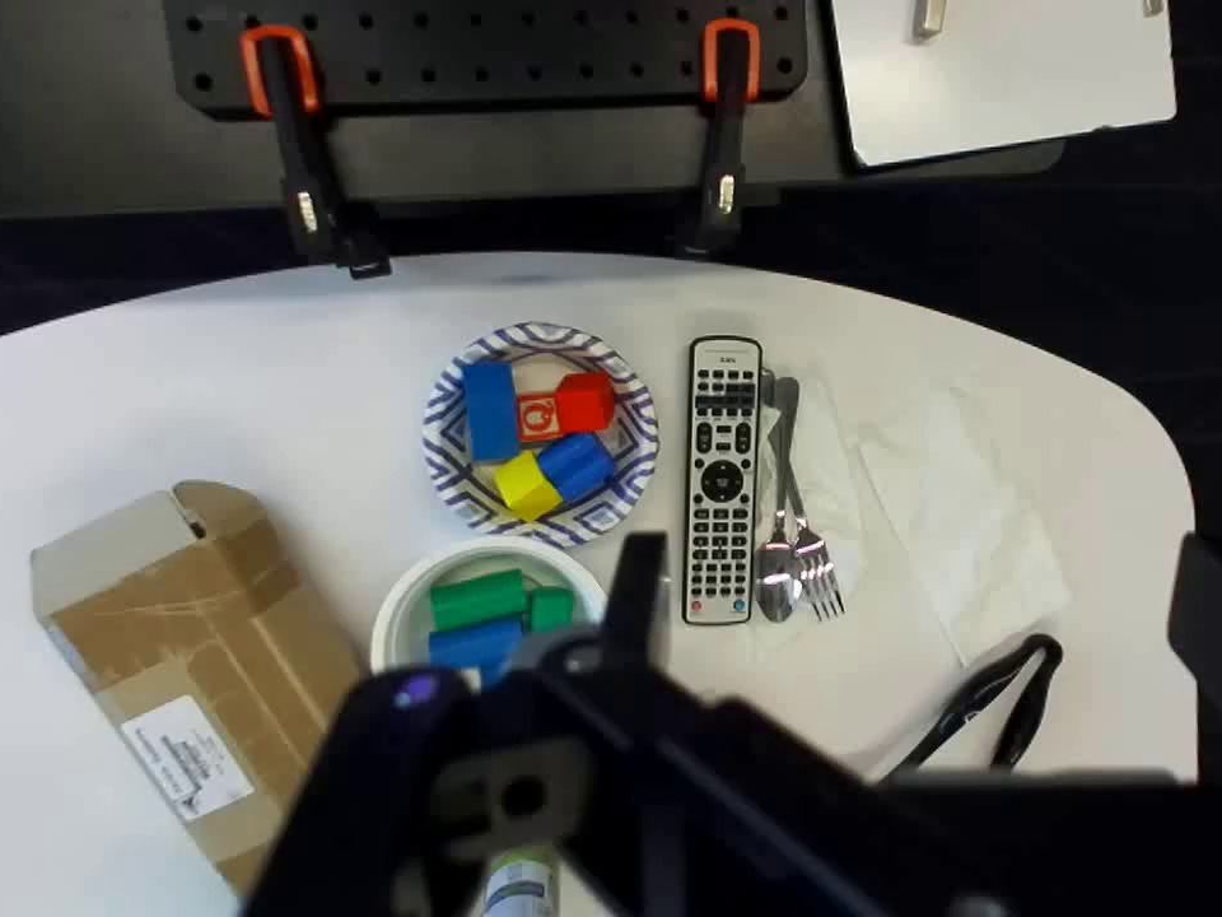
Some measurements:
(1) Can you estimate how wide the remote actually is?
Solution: Around 4.9 cm
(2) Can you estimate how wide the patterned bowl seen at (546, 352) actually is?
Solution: Around 15.2 cm
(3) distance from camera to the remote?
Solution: Around 64.2 cm
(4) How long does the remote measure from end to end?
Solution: Around 20.5 cm
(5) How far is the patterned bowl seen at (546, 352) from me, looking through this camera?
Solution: Around 61.8 cm
